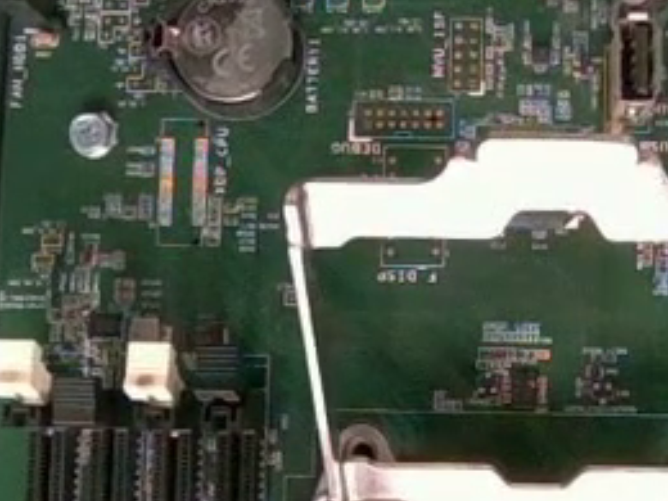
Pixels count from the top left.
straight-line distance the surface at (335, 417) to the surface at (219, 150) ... 4.9 centimetres
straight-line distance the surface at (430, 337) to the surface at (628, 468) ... 3.8 centimetres
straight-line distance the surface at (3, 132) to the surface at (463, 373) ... 8.8 centimetres
